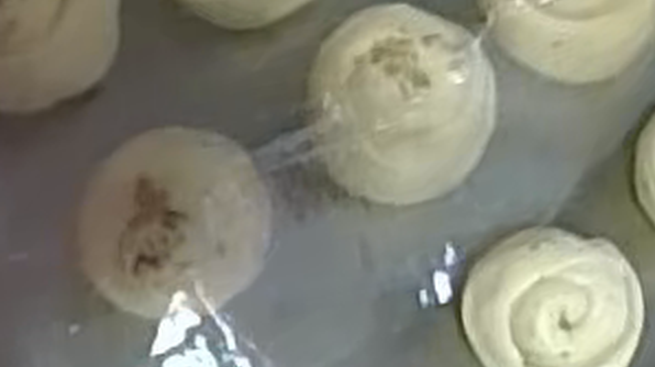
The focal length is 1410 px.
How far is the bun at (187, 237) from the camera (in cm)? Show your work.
Opposite edges: (77, 223), (273, 223)
Real span ≈ 6.9 cm
Apparent span = 273 - 77 = 196 px
Distance = focal length · real span / apparent span = 1410 · 6.9 / 196 = 49.6 cm
